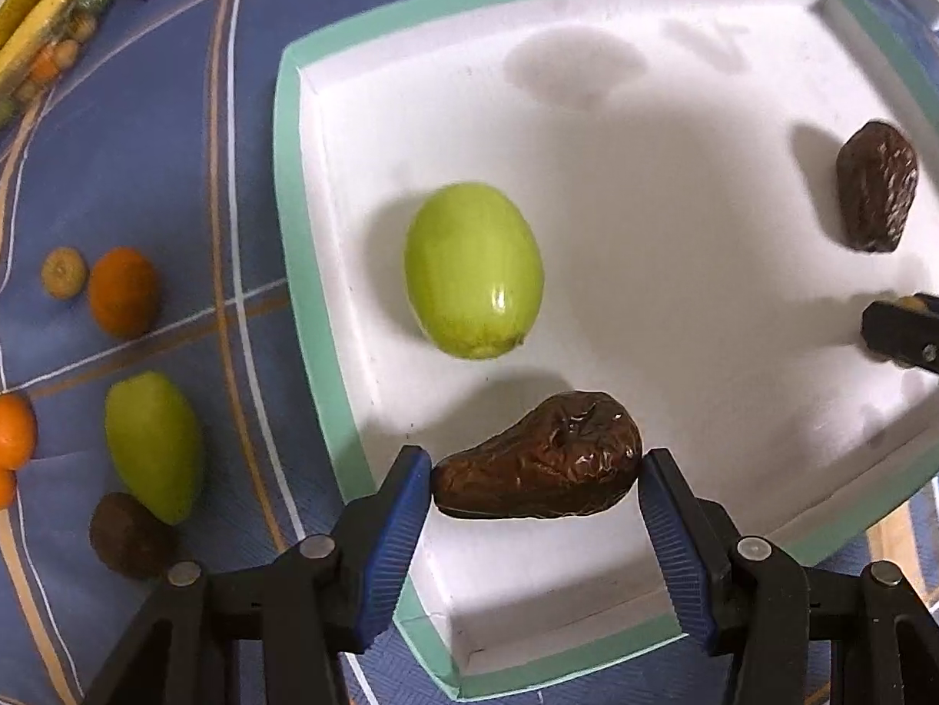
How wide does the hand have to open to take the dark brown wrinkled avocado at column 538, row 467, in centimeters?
2.7 centimeters

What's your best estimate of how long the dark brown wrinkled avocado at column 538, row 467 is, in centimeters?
5.0 centimeters

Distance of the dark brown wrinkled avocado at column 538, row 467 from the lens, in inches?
4.2 inches

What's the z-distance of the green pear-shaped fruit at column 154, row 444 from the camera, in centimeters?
11.3 centimeters

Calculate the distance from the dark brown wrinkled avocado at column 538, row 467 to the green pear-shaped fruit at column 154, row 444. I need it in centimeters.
12.2 centimeters

